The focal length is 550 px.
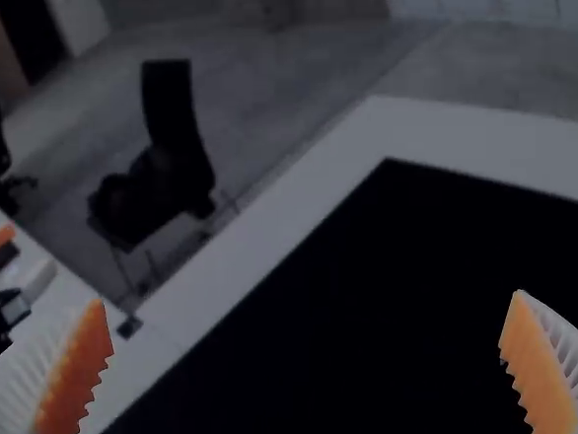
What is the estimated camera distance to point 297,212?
106.3 cm

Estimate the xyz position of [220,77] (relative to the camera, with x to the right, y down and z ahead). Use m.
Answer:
(-0.551, -1.118, 4.230)

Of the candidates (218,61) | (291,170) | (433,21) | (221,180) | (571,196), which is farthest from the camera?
(218,61)

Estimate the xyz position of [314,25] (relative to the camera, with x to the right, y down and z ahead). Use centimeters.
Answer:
(21.5, -168.4, 452.9)

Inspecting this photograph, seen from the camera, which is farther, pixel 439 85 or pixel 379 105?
pixel 439 85

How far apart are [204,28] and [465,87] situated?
12.532 ft

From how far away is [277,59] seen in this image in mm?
4098

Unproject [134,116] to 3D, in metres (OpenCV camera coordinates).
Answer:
(-1.253, -0.812, 4.209)

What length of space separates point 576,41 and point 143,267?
9.463 feet

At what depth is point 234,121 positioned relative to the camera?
11.240 feet

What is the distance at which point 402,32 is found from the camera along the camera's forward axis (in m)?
3.755

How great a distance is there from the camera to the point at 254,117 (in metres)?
3.370

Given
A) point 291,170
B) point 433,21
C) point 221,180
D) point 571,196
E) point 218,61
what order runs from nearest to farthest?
point 571,196 < point 291,170 < point 221,180 < point 433,21 < point 218,61

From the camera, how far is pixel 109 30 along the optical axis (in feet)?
20.456

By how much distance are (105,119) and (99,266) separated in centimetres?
220.6

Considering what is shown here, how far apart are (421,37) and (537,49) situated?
915 mm

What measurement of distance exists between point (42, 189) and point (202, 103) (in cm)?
140.5

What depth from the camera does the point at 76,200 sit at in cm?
337.4

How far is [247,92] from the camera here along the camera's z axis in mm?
3768

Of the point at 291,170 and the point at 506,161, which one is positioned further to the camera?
the point at 291,170

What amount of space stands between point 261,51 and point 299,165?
11.294ft

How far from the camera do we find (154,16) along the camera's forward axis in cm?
582.4
